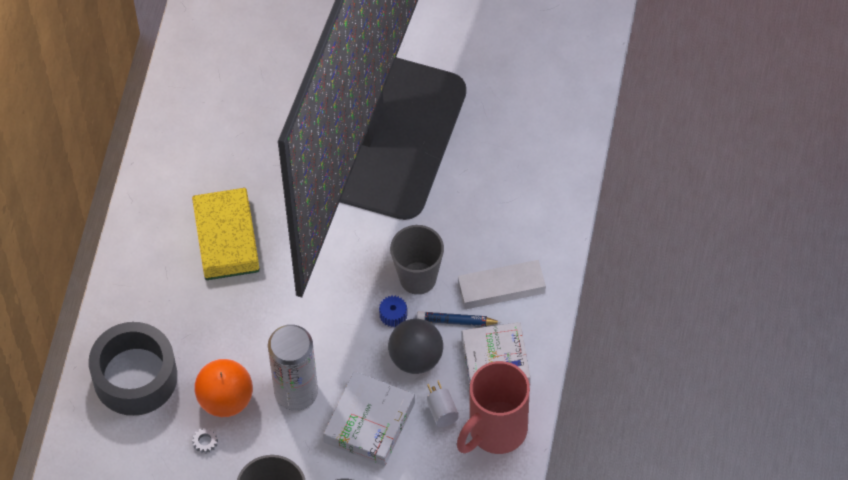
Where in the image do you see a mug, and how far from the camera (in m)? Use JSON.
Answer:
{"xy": [497, 409], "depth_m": 3.381}

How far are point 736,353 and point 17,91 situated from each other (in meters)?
1.133

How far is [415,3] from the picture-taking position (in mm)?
3524

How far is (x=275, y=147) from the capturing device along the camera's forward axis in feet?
11.682

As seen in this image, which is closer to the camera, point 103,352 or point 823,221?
point 103,352

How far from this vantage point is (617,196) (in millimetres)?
4255

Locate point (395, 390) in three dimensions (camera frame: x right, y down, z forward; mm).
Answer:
(-34, 180, 3370)

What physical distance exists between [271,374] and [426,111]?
43.4 cm

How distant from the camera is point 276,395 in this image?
337.4 centimetres

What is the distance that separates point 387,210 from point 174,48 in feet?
1.211

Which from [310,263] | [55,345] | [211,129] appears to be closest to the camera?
[310,263]

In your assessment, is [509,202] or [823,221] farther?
[823,221]

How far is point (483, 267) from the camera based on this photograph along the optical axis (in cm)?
347.6

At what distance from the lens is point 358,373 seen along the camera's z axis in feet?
11.093

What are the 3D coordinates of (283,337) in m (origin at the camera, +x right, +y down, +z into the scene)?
(-0.164, 0.113, 3.286)

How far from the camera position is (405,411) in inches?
132.16

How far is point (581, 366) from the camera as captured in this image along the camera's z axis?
412.2cm

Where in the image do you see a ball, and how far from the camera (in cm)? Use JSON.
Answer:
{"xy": [415, 346], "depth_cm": 335.6}

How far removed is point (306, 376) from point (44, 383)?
91.0 centimetres
